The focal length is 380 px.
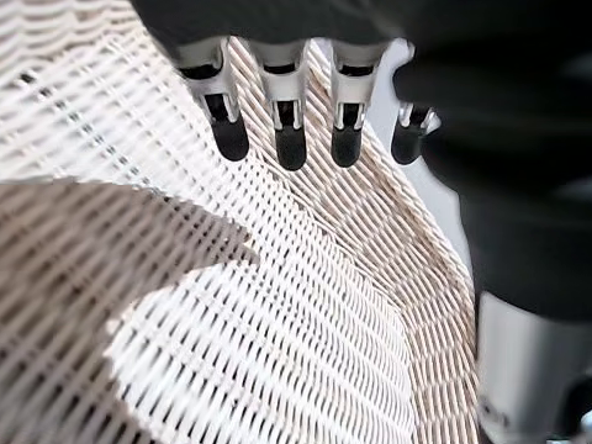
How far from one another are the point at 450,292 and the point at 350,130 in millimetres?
207

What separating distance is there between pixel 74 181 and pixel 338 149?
104 mm

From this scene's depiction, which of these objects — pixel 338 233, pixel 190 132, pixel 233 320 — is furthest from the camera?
pixel 338 233

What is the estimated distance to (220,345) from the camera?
0.17 m

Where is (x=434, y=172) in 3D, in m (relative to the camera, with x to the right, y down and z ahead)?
(0.023, -0.008, 0.066)

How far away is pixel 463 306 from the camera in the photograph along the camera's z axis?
289 mm

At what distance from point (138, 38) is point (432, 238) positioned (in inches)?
8.82

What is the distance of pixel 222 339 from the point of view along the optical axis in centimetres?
17.2

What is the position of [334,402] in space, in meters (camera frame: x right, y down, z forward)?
(0.022, 0.102, 0.208)

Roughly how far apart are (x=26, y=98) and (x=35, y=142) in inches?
0.75

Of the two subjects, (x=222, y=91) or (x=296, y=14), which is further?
(x=222, y=91)

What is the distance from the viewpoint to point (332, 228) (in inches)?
11.31

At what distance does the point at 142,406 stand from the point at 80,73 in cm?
14.5

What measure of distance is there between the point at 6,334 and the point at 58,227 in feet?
0.14

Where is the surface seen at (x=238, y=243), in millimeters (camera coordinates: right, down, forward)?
(-32, 12, 212)

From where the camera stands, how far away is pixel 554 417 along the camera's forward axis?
0.228 feet

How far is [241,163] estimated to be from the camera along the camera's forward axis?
0.25 metres

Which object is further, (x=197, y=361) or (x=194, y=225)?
(x=194, y=225)

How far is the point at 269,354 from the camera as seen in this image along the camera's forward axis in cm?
18.9

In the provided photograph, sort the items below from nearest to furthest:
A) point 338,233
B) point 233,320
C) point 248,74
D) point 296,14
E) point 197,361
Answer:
point 296,14
point 197,361
point 233,320
point 248,74
point 338,233

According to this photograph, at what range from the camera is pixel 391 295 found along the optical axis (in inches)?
12.29

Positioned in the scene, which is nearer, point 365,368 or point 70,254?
point 70,254

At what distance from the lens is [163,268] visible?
0.17m
